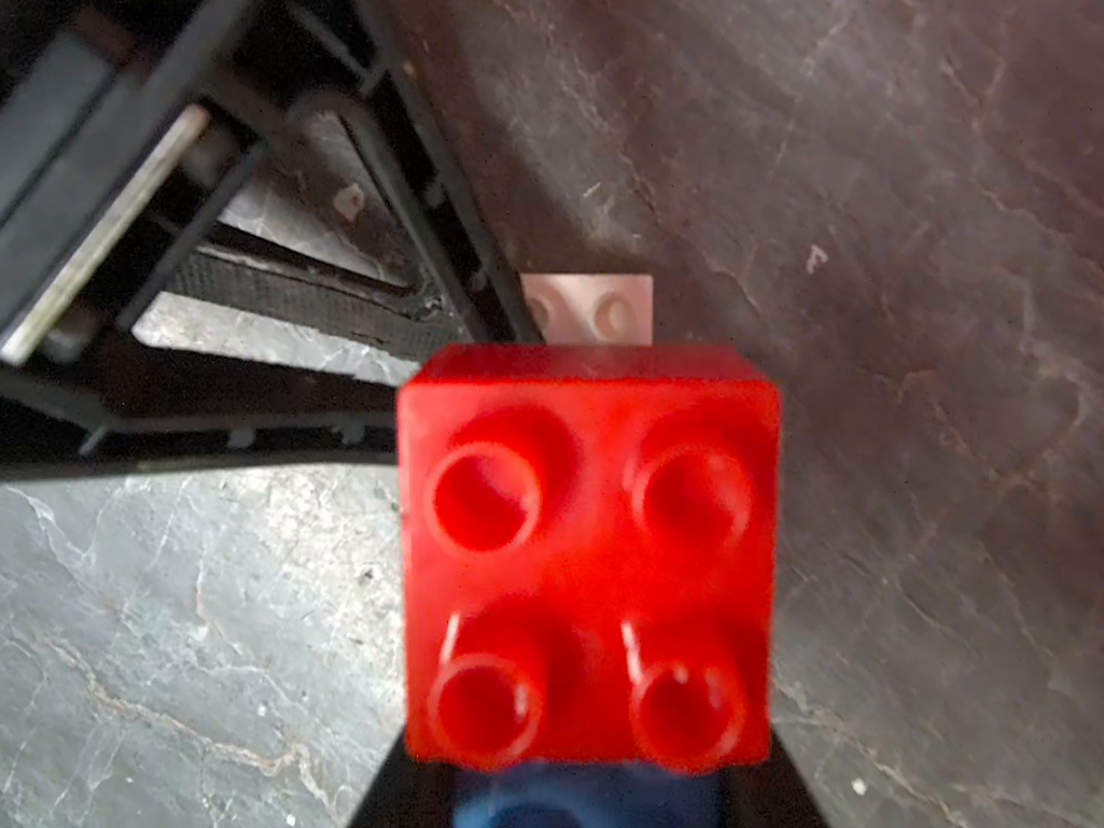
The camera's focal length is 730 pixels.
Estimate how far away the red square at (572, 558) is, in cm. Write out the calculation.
Physical size ~ 3.1 cm
Endpoints: (406, 558), (774, 560)
Apparent size = sqrt((774 - 406)**2 + (560 - 558)**2) = 368 px
Depth = focal length * physical size / apparent size = 730 * 3.1 / 368 = 6.1 cm
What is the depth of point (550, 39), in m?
0.16
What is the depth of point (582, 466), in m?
0.06
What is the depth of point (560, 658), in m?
0.06
